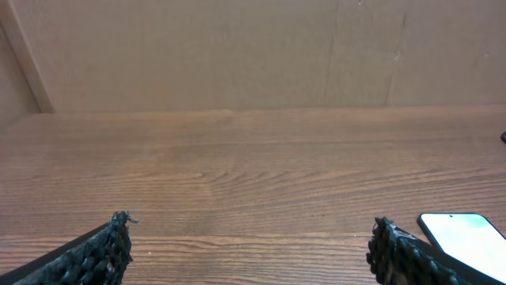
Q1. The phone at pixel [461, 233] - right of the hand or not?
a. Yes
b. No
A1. a.

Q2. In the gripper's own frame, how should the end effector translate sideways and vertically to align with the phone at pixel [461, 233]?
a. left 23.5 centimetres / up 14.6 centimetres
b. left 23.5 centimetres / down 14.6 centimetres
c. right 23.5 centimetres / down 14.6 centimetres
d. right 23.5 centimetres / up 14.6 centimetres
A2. c.

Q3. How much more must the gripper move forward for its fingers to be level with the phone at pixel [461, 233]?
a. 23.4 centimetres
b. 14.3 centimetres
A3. b.

